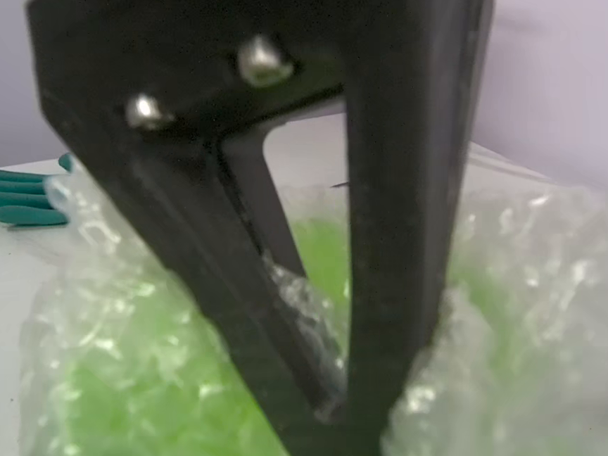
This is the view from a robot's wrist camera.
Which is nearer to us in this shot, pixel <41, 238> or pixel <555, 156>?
pixel <41, 238>
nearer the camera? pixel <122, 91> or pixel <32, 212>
pixel <122, 91>
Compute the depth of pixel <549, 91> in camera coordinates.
57.9 cm
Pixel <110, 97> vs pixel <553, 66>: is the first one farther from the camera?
no
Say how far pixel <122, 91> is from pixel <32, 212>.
40.0 cm
